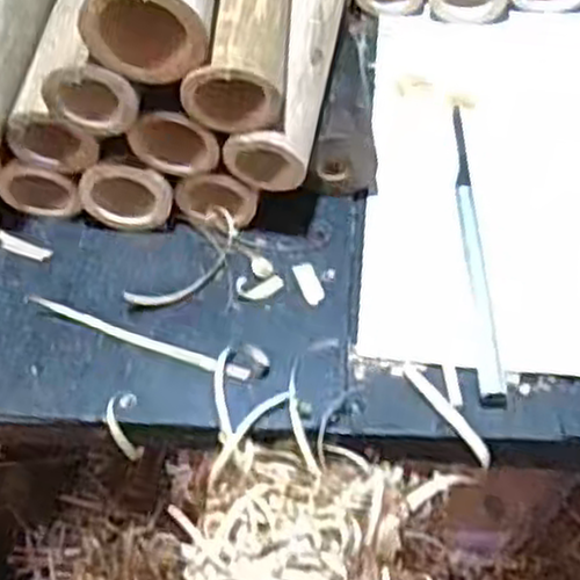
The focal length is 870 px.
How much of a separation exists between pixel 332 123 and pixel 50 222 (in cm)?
17.7

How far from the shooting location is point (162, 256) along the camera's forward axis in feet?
1.592

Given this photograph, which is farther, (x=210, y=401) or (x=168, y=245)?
(x=168, y=245)

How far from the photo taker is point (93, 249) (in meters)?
0.495

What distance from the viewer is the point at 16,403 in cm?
44.5

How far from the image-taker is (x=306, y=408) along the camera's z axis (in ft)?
1.397

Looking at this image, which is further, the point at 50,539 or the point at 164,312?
the point at 50,539

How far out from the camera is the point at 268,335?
0.454 meters

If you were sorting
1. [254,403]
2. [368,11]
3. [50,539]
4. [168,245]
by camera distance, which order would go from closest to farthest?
[254,403] → [168,245] → [368,11] → [50,539]

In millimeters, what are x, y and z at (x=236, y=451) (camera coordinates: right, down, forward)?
(-27, 79, 432)

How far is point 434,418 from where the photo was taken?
43.6 centimetres

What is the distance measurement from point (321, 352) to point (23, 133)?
0.192 metres

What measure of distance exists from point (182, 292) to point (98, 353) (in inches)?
2.19

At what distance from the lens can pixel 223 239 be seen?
0.486m

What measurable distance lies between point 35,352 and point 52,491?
1.891 ft

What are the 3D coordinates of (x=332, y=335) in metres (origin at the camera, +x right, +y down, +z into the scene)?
(0.021, 0.023, 0.456)

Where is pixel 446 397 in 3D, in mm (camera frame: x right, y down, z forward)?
(76, 52, 441)

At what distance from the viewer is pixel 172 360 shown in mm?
453

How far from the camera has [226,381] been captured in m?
0.438

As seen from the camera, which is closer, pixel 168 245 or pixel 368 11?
pixel 168 245

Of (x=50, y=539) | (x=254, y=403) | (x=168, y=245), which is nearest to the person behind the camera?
(x=254, y=403)

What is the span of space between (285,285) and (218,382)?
6.9 cm

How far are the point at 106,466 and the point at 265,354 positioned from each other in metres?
0.586
